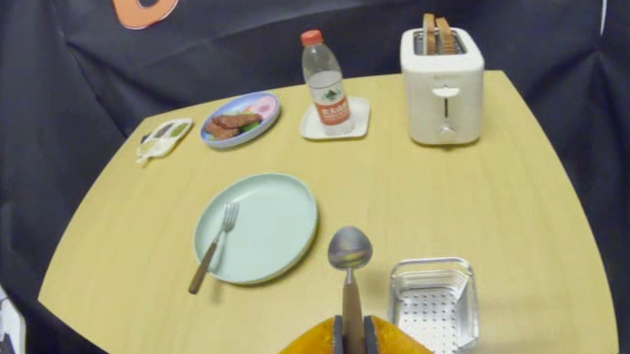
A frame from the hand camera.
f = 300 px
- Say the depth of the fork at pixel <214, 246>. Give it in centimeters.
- about 41.9 cm
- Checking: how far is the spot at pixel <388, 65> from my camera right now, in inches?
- about 31.4 in
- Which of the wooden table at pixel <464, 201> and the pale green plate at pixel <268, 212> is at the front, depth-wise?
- the wooden table
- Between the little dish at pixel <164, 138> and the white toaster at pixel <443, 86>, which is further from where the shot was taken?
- the little dish
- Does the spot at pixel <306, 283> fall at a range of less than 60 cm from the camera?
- yes
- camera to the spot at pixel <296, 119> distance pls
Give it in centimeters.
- about 66.8 cm
